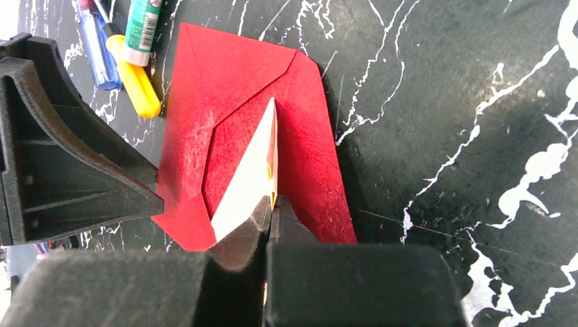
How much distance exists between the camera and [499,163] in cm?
10.5

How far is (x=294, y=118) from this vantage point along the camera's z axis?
0.156 meters

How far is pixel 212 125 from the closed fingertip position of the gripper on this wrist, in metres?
0.079

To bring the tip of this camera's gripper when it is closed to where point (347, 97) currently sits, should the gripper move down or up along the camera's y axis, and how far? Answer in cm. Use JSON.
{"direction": "up", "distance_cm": 5.0}

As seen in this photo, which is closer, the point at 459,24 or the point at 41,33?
the point at 459,24

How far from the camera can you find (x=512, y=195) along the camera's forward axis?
104 mm

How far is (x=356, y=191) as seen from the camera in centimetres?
14.1

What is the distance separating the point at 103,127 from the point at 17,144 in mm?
66

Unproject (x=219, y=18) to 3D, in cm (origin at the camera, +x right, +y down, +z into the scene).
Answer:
(-4.4, -9.4, 18.8)

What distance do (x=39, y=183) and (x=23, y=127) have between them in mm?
34

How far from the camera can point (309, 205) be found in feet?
0.505

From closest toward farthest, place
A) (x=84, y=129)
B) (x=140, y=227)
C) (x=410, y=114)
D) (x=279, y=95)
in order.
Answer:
(x=410, y=114), (x=279, y=95), (x=84, y=129), (x=140, y=227)

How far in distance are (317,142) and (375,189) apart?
0.037m

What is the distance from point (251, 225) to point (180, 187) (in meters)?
0.146

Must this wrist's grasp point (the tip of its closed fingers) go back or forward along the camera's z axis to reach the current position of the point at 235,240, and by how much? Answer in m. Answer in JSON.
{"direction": "back", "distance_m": 0.064}

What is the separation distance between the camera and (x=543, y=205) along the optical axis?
0.099 meters

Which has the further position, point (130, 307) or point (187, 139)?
point (187, 139)

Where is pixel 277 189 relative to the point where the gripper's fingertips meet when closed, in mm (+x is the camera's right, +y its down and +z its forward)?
(1, -5, 16)

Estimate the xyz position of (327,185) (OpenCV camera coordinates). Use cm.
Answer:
(1.9, 1.0, 14.8)

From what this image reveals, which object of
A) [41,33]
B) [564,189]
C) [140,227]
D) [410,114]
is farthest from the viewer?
[41,33]

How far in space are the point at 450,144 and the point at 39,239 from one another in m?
0.222

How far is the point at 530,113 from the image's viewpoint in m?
0.099

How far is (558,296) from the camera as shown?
0.099 m

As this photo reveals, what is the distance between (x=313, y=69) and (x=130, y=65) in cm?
17.1

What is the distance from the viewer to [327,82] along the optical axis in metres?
0.145

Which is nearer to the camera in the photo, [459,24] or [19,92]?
[459,24]

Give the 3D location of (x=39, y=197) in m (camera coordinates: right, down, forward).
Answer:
(-0.143, 0.018, 0.167)
